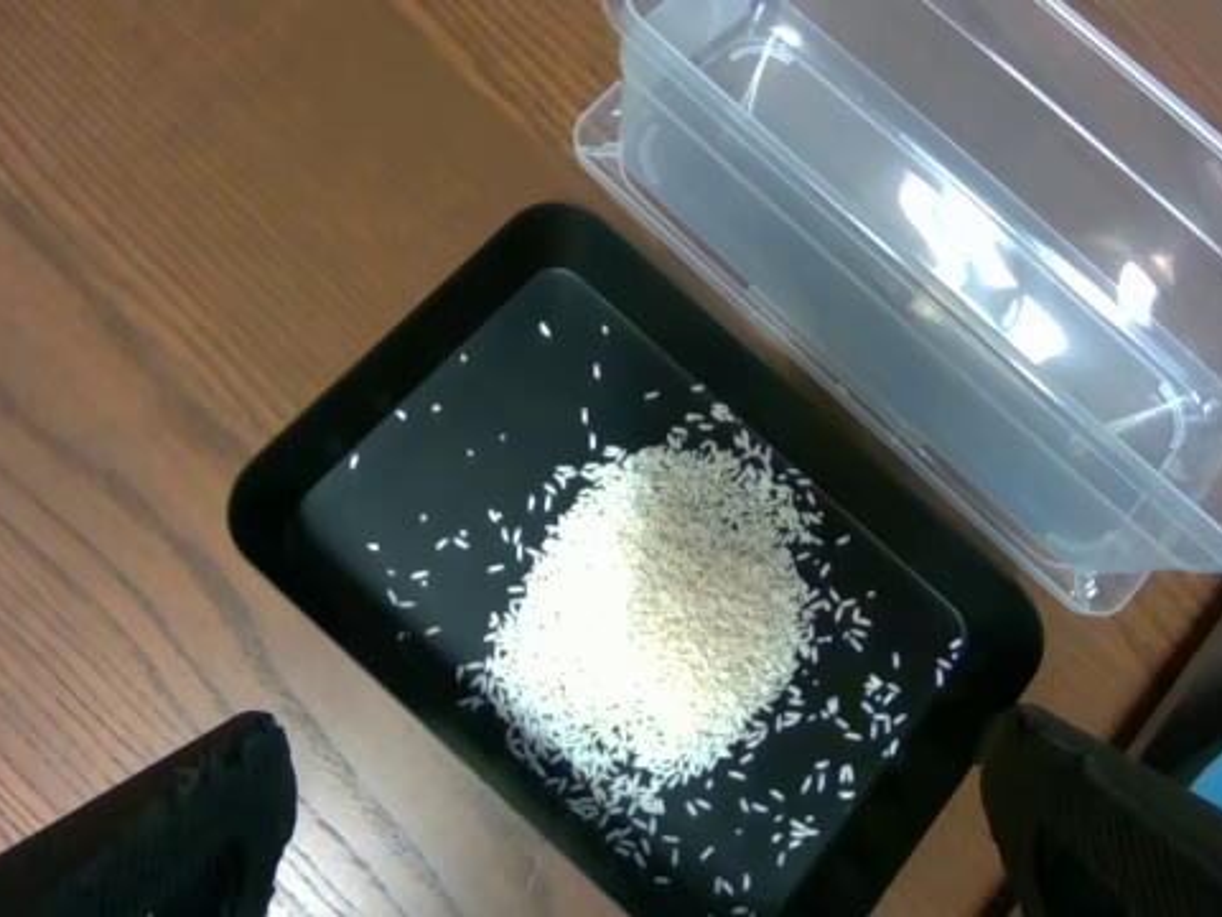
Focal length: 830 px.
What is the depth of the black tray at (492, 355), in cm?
32.2
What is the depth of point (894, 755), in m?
0.339
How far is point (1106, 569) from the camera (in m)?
0.338
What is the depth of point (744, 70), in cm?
40.4
